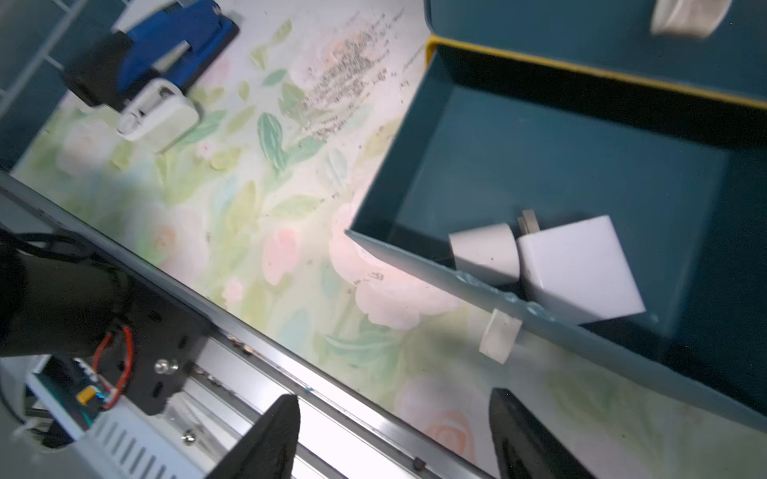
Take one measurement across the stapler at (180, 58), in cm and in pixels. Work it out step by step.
Physical size ≈ 13.9 cm
Edge pixels: (113, 108), (232, 21)
Size in the image = sqrt((232 - 113)^2 + (108 - 21)^2) = 147 px
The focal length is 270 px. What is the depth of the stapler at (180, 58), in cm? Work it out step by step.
Depth = focal length * physical size / size in the image = 270 * 13.9 / 147 = 25.5 cm
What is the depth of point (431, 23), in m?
0.14
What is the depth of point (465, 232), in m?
0.16
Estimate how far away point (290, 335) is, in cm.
19.8
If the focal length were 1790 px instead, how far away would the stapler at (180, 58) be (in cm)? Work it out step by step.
Depth = focal length * physical size / size in the image = 1790 * 13.9 / 147 = 169.3 cm
